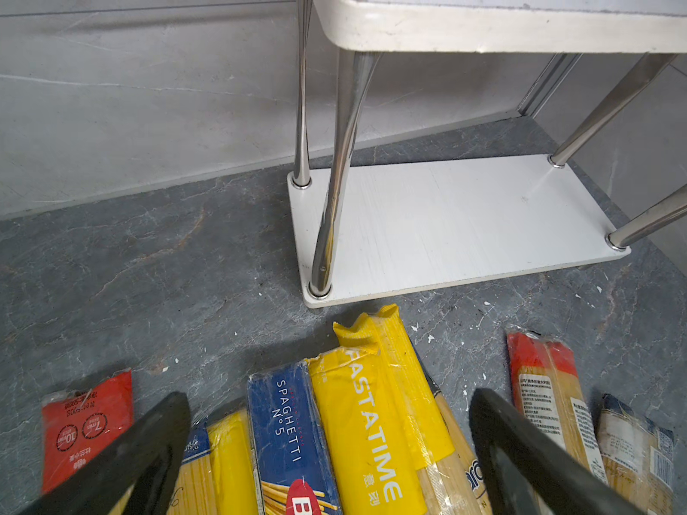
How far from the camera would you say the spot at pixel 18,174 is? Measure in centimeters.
38.1 cm.
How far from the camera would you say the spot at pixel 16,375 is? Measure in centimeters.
31.9 cm.
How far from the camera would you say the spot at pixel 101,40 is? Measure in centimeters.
30.5 cm.
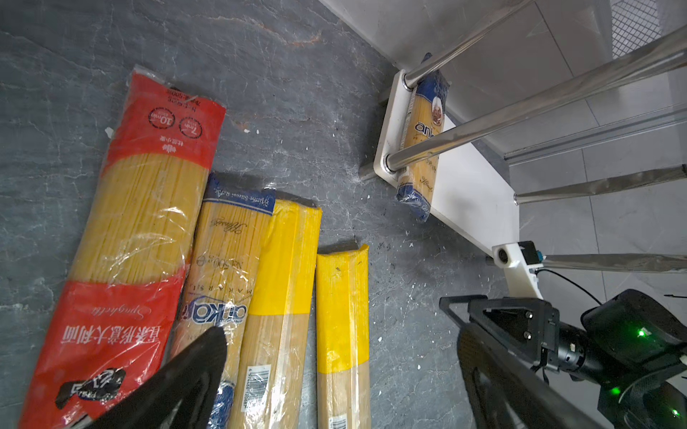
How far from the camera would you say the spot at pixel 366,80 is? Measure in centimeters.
46.0 cm.
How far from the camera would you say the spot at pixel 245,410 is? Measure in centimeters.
24.1 cm.
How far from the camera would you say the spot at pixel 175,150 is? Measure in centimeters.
23.1 cm.
